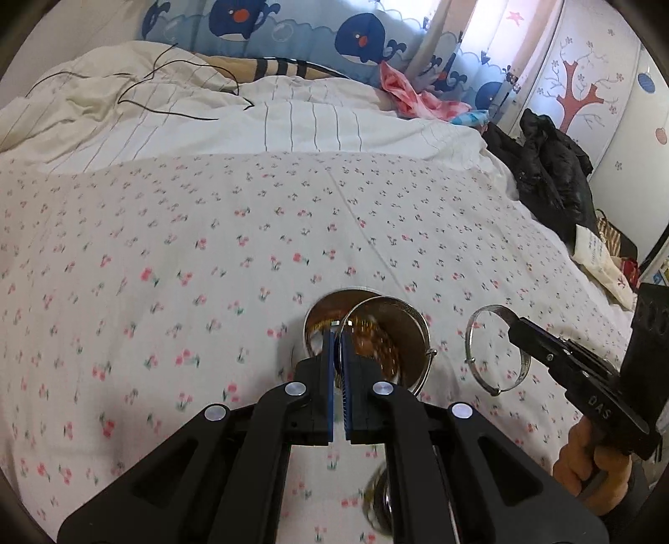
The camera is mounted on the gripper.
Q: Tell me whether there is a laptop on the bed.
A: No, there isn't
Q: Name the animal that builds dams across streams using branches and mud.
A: The beaver
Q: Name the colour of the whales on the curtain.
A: Dark blue
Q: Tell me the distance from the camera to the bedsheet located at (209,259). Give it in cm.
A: 23.3 cm
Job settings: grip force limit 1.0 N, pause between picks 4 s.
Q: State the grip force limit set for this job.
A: 1.0 N
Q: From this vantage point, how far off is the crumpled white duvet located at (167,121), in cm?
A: 38.5 cm
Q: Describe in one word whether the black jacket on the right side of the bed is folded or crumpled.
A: Crumpled
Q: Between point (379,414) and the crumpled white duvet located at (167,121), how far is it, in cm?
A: 59.5 cm
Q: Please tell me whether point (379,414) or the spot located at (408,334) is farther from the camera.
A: the spot located at (408,334)
